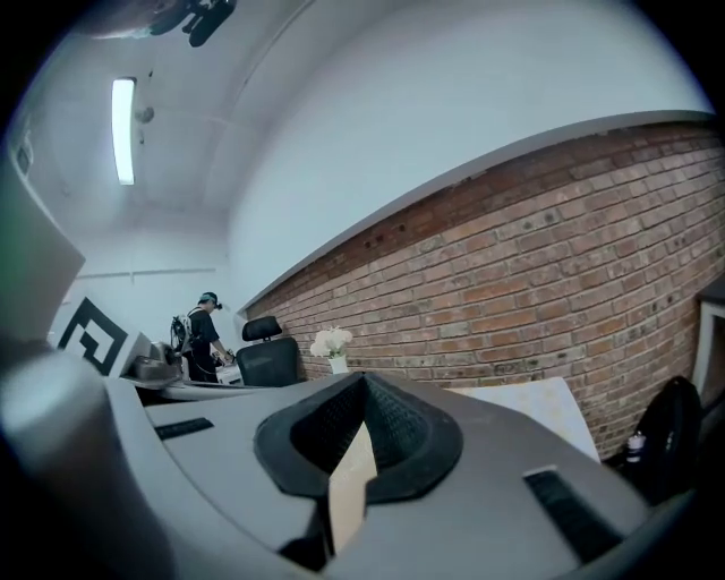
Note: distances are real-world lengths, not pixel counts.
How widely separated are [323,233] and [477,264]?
2.345ft

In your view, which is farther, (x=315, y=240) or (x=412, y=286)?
(x=315, y=240)

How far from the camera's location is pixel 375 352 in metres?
0.875

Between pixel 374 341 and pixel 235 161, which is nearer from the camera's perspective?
pixel 374 341

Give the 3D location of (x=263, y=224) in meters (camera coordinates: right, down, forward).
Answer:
(-0.892, -0.569, 1.342)

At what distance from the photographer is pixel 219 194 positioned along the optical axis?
1.993m

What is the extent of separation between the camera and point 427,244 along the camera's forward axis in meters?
0.673

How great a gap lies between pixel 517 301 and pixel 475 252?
234mm

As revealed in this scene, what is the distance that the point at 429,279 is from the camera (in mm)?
679

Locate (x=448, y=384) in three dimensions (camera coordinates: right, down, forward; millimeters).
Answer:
(363, 414, 646)

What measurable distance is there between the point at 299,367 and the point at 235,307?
1.722 metres

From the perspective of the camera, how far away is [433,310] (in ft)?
2.228

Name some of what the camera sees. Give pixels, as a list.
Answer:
- person [204, 338]

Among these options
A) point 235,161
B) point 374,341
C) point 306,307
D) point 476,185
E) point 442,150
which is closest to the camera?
point 442,150

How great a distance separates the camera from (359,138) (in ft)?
2.172

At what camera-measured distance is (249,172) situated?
5.386 ft

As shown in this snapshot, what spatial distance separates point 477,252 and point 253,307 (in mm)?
2433

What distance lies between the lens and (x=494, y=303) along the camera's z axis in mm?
533
